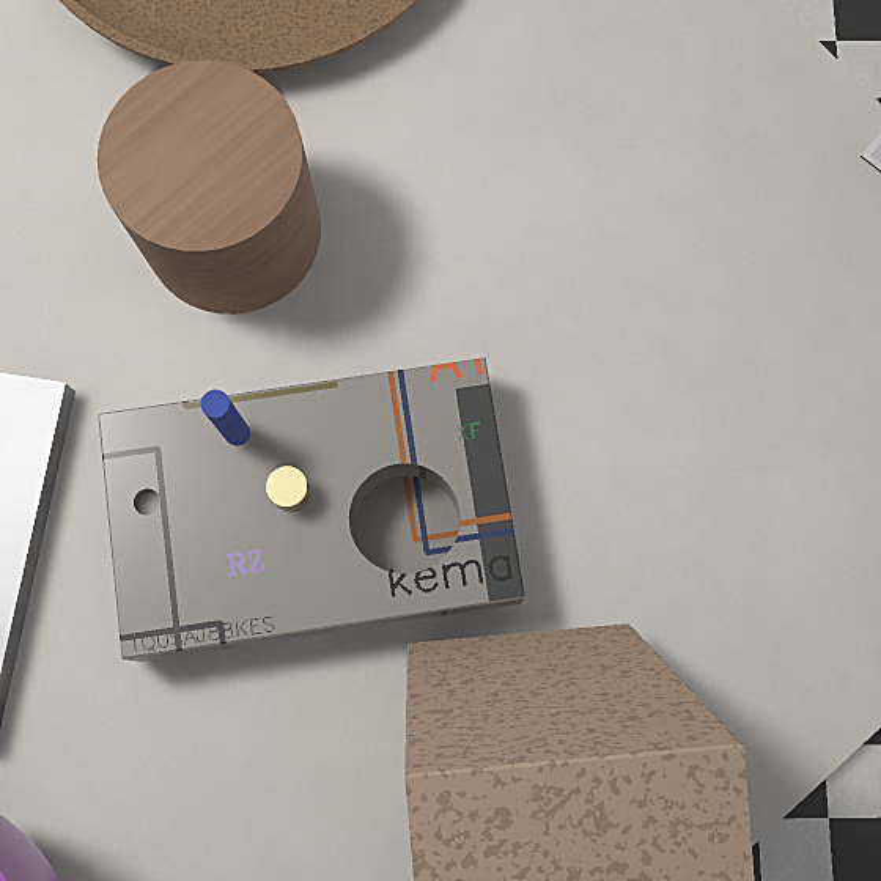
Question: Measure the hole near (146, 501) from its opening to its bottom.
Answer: About 5 mm

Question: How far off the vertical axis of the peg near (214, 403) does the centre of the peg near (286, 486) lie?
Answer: About 20 mm

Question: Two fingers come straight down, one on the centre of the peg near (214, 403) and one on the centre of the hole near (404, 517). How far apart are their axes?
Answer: About 47 mm

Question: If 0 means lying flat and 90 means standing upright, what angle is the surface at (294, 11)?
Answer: About 0°

